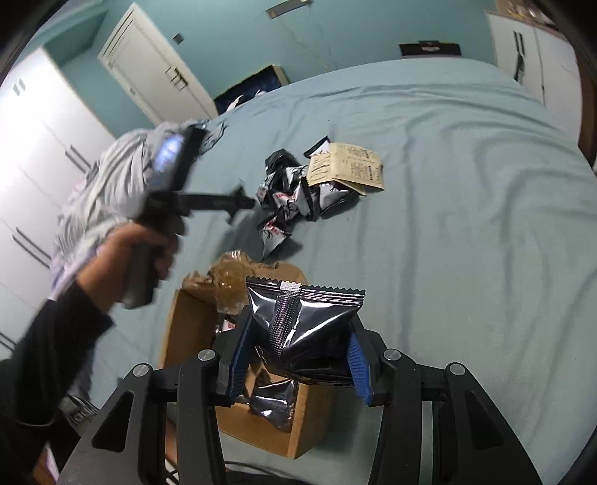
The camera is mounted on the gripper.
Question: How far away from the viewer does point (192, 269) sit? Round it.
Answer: Depth: 0.37 meters.

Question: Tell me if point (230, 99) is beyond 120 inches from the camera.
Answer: No

